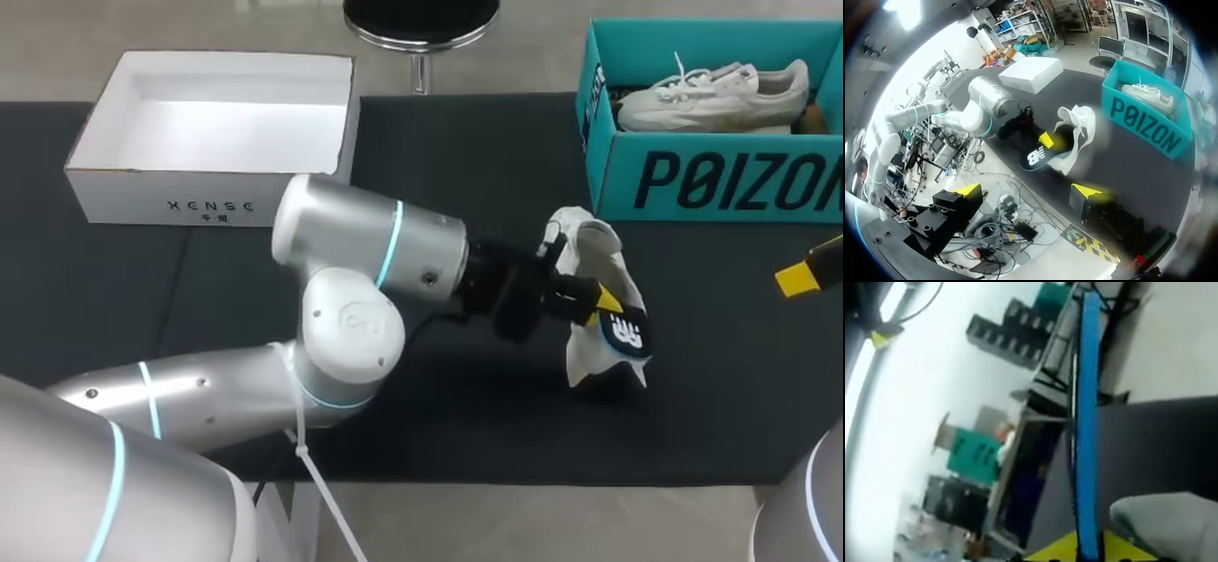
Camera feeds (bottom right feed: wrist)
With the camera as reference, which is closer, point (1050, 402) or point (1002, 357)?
point (1050, 402)

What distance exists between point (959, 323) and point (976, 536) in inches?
81.59

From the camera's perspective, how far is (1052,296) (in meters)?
2.603

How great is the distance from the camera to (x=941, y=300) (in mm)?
2719

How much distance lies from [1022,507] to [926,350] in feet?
6.061

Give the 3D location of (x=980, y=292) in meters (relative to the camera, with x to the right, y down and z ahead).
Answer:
(-0.597, -1.355, 2.740)

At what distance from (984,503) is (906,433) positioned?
1.135 m

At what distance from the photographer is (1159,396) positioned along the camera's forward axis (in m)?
1.698

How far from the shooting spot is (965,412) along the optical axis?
2.829 metres

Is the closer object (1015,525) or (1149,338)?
(1149,338)

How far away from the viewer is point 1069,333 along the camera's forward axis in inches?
119.12

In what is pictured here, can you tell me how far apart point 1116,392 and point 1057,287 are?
1.212m

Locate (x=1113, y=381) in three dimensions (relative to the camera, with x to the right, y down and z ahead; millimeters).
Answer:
(768, -389, 2569)

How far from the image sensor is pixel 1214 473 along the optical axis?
195 millimetres

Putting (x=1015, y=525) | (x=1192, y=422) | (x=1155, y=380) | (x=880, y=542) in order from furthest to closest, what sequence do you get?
(x=880, y=542) > (x=1015, y=525) > (x=1155, y=380) > (x=1192, y=422)

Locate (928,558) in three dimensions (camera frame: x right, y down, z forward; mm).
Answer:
(-1285, 1553, 2880)

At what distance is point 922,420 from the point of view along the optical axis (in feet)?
9.192

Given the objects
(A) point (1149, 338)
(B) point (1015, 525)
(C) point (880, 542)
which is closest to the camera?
(A) point (1149, 338)

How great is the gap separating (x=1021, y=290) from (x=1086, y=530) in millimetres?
3029

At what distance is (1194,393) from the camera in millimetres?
1343

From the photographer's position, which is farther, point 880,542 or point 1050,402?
point 880,542

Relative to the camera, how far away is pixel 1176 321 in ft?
5.842

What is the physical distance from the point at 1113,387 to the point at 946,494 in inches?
72.24
